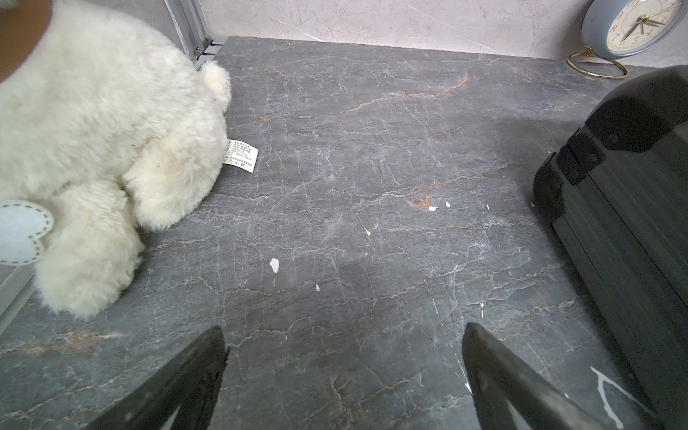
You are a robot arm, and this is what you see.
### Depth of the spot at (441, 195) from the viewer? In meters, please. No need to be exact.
~0.21 m

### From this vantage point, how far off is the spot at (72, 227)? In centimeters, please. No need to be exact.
~13 cm

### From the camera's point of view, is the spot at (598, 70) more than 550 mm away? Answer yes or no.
no

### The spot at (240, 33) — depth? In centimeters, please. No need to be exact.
~38 cm

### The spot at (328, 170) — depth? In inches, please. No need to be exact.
~9 in

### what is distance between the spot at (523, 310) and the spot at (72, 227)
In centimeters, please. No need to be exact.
~27 cm

